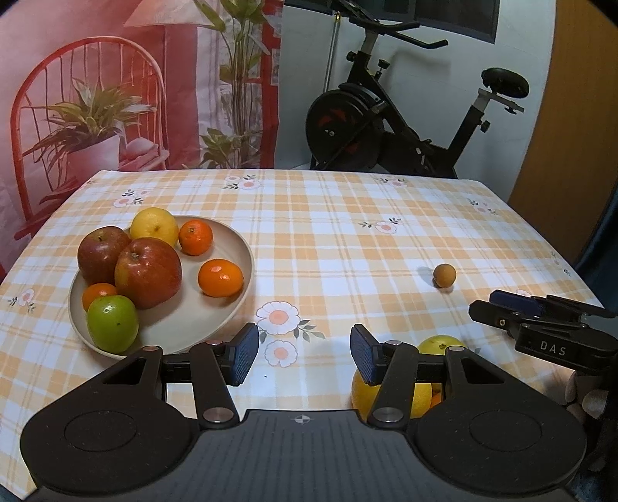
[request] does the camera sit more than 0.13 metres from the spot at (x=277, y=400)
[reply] Yes.
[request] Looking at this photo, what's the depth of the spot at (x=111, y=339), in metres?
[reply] Its depth is about 0.182 metres.
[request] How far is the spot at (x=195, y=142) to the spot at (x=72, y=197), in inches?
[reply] About 17.3 inches, straight-line.
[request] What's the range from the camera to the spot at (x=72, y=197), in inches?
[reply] Approximately 16.4 inches.
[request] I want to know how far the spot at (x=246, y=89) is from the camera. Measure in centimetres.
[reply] Roughly 83.1 centimetres.
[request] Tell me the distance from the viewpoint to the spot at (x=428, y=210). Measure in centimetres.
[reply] Roughly 44.3 centimetres from the viewpoint.
